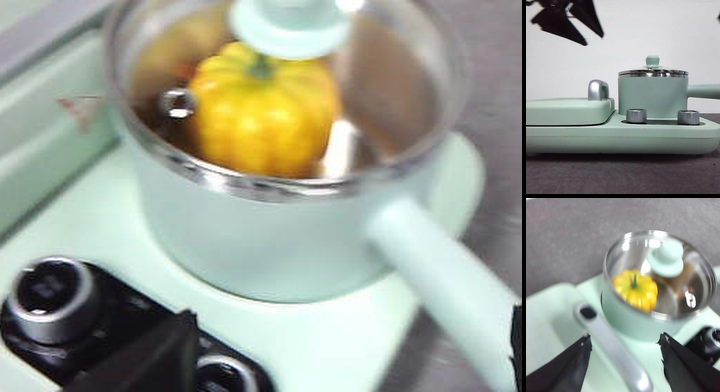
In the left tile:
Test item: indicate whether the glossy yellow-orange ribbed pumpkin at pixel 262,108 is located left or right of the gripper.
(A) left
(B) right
A
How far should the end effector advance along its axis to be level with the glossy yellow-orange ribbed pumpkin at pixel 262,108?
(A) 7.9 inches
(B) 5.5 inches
A
